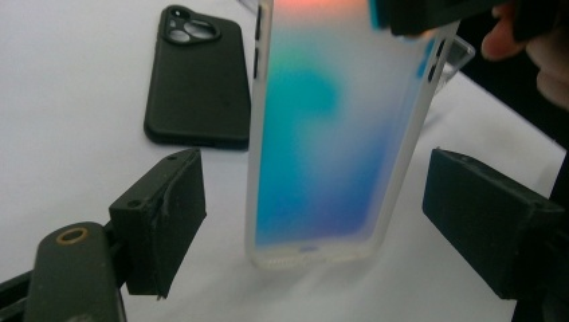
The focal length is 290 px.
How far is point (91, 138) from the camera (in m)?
0.183
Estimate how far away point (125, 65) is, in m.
0.229
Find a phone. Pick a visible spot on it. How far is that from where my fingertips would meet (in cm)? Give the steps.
Where the fingertips would meet: at (310, 177), depth ≈ 11.2 cm
Phone: at (197, 105), depth ≈ 21.5 cm
Forward = object depth - fingertip depth = 21.5 - 11.2 = 10.3 cm
Right of the fingertips ≈ -7.4 cm
Down from the fingertips ≈ -4.7 cm
Total distance = √(forward² + right² + down²) = √(10.3² + (-7.4)² + (-4.7)²) = 13.5 cm
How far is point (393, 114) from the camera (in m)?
0.120
